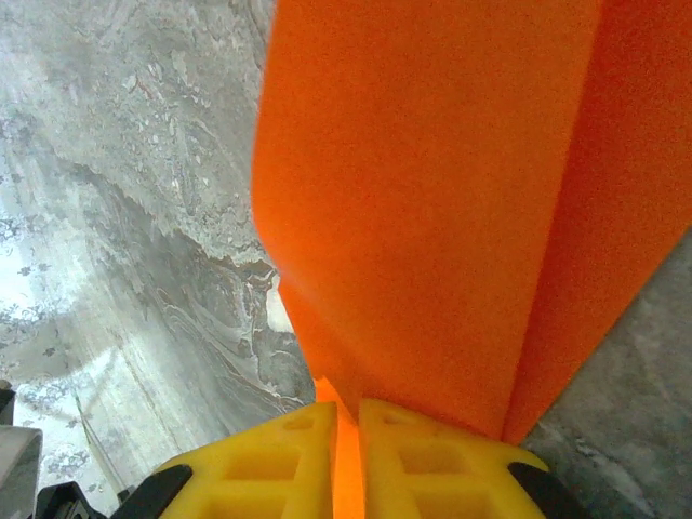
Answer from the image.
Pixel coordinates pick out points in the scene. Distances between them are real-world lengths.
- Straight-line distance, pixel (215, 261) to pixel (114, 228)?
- 0.111 meters
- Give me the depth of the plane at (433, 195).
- 0.066 meters
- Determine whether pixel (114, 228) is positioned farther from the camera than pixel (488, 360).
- yes
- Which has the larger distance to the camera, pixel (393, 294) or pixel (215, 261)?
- pixel (215, 261)
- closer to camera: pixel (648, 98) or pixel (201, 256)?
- pixel (648, 98)
